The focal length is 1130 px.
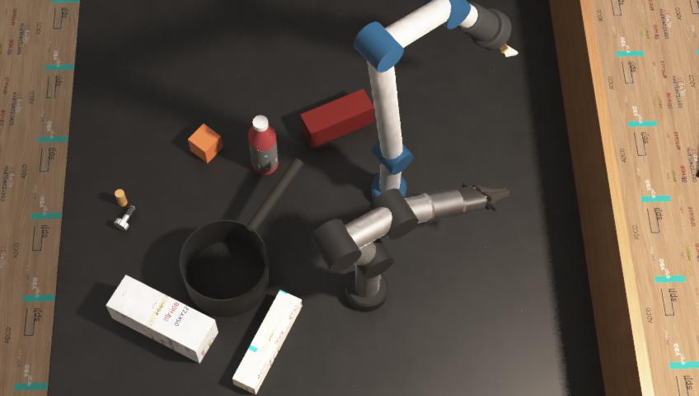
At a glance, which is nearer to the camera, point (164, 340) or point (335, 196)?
point (164, 340)

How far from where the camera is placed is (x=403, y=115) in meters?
2.425

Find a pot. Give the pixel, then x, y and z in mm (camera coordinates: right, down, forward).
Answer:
(231, 259), at (-238, 124, 2265)

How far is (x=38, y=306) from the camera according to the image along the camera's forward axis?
3.160 metres

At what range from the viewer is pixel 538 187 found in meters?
2.352

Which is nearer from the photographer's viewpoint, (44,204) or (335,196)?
(335,196)

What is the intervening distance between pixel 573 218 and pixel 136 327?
35.85 inches

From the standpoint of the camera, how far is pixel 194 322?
2132 millimetres

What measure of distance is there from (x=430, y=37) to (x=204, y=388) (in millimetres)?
930

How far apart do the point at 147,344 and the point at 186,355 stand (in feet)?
0.268

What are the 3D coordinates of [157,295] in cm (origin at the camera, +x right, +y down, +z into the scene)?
(-36.7, 18.7, 215.5)

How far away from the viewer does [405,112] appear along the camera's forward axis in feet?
7.967

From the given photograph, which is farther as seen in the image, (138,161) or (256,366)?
(138,161)

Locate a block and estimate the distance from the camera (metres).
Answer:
[205, 143], 2.332 metres

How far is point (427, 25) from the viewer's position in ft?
6.129

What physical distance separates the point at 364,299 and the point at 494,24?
0.585m

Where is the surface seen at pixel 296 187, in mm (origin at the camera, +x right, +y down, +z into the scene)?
(-111, -21, 2344)

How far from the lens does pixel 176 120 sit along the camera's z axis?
2.412 metres

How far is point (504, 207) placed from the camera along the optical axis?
2.331 meters
